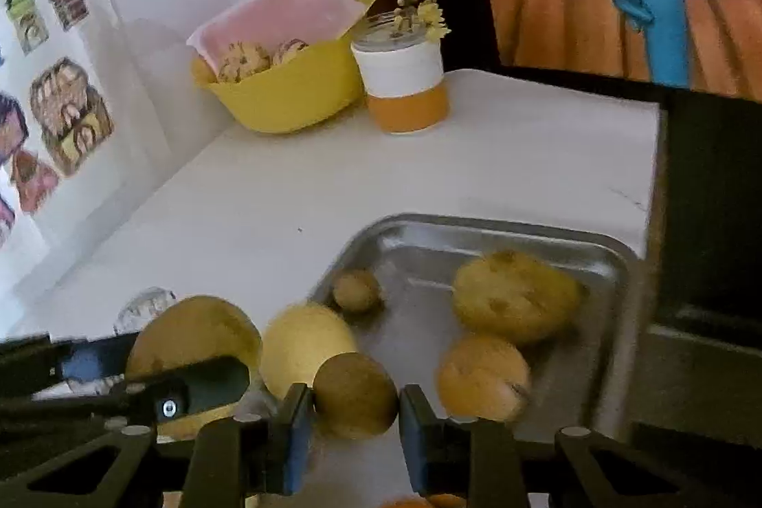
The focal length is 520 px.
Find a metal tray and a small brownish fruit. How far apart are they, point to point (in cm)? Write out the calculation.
Metal tray: at (622, 276), depth ≈ 28.4 cm
Small brownish fruit: at (354, 394), depth ≈ 14.0 cm
Gap in the image plane ≈ 16.6 cm
Depth gap = 28.4 − 14.0 = 14.4 cm
Straight-line distance = √(gap in the image plane² + depth gap²) = √(16.6² + 14.4²) = 22.0 cm
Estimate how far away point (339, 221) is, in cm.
42.1
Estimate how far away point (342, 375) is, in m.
0.14
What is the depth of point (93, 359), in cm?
21.0
